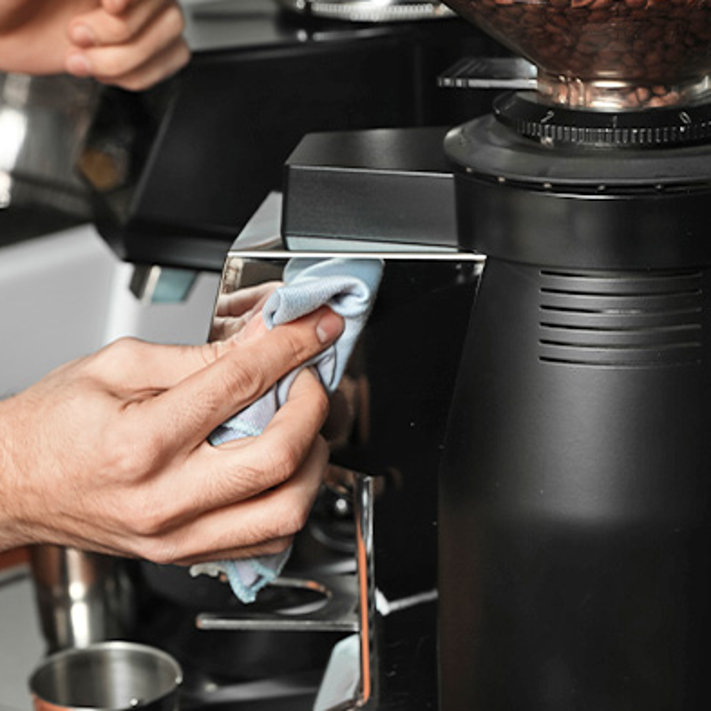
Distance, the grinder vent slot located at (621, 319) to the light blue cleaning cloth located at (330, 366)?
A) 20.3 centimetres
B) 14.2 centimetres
B)
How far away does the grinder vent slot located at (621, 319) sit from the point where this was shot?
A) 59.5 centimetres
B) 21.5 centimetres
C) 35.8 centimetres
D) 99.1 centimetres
D)
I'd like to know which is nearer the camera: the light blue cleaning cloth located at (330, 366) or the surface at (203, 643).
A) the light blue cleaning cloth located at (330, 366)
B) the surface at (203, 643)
A)
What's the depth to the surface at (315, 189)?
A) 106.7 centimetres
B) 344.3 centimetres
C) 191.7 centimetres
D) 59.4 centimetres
A)
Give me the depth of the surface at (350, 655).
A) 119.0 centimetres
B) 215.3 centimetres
A)
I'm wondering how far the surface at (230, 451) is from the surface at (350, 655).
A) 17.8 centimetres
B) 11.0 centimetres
A)
